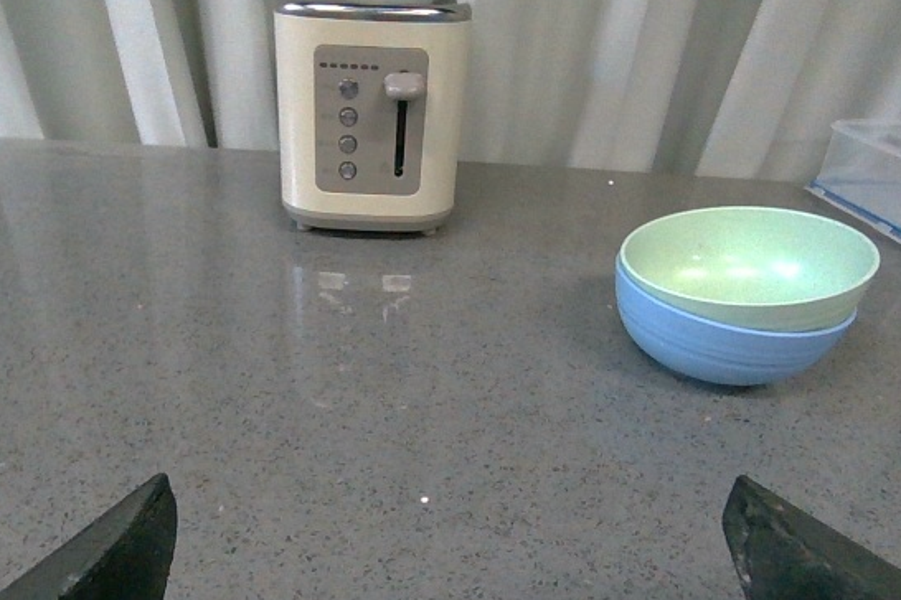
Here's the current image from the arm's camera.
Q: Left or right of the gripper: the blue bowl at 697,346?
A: right
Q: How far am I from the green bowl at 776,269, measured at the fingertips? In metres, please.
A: 0.435 m
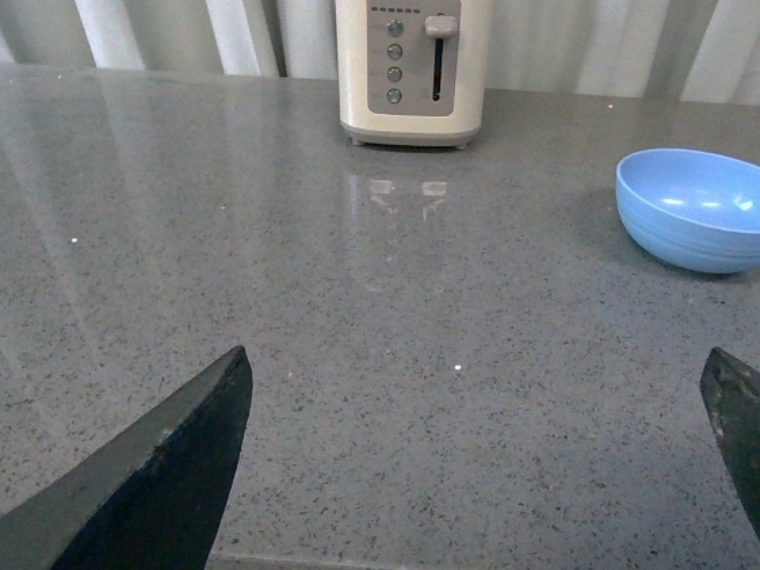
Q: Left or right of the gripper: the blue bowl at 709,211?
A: right
